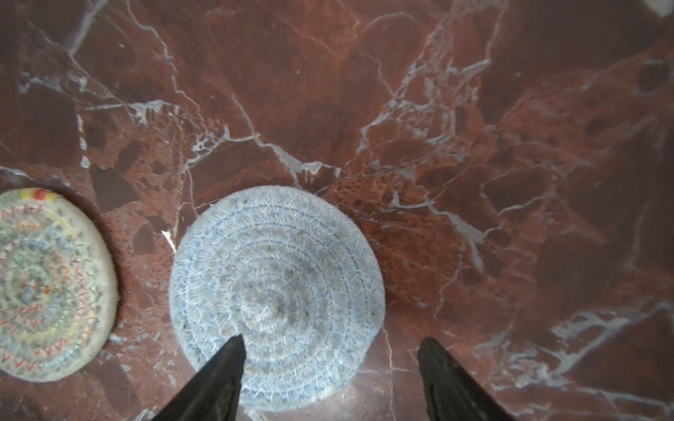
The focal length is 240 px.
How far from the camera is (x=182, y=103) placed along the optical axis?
0.123 meters

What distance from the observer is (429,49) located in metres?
0.106

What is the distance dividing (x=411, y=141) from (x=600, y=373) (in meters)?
0.127

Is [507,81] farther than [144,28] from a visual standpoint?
No

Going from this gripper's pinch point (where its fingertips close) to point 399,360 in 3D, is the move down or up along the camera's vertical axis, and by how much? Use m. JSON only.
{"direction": "down", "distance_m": 0.018}

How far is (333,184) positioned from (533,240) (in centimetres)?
9.2

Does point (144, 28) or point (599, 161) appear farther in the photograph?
point (144, 28)

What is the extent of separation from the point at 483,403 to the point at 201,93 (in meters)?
0.158

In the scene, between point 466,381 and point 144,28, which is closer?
point 466,381

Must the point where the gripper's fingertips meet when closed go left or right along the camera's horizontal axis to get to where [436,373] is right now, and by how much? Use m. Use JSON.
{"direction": "right", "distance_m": 0.038}

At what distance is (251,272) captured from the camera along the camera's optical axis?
4.65 inches

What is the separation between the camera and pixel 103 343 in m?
0.133

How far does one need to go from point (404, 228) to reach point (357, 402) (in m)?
0.086

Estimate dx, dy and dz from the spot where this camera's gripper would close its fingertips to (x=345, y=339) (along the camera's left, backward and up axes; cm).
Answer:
(-0.9, -1.9, -0.7)

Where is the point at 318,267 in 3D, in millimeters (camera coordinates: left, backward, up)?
(5, -114, -25)

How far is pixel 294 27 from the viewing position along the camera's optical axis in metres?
0.113

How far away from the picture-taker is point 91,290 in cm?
12.8

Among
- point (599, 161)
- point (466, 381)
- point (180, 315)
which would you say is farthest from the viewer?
point (180, 315)

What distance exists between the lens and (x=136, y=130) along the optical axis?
0.418 feet

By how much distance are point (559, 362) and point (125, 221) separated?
0.738 ft

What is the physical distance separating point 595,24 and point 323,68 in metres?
0.112

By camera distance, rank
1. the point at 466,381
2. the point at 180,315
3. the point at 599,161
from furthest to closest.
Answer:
the point at 180,315 → the point at 599,161 → the point at 466,381

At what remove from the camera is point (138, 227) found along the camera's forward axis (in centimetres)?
13.1

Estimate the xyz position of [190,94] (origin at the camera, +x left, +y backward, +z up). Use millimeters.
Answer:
(70, -122, 57)

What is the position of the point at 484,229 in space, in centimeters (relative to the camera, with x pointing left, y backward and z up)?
(-7.1, -10.7, -0.7)

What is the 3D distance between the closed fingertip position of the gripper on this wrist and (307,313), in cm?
2.3

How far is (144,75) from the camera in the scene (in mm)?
125
